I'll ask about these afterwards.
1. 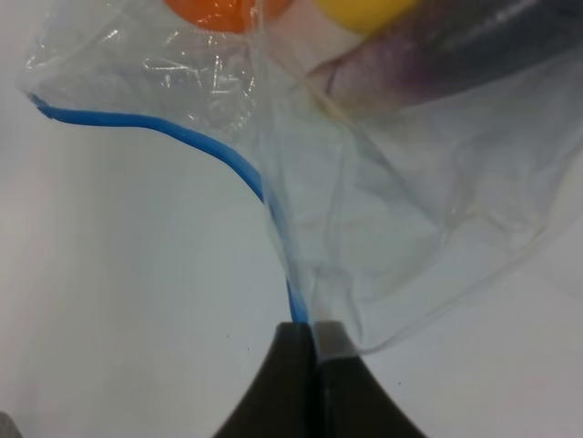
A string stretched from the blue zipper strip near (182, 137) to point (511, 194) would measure 16.1 cm.
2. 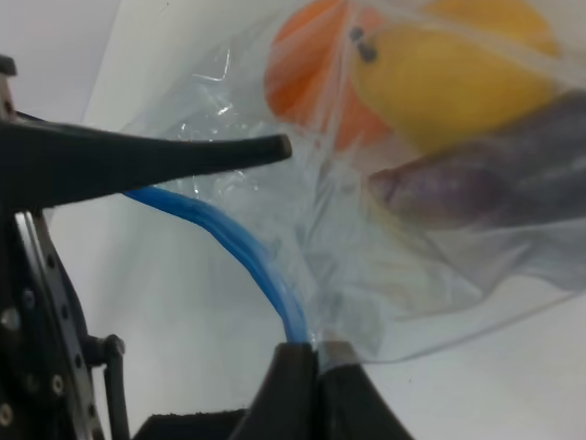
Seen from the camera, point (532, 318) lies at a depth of 21.4 cm.
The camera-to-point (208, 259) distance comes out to 37.1 cm.
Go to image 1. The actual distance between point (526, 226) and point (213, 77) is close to 16.0 cm.
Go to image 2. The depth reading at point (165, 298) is 39.7 cm.
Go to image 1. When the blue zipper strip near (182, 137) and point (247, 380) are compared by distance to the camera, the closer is point (247, 380).
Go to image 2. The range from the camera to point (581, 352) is 20.2 cm.
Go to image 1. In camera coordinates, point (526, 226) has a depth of 17.2 cm.
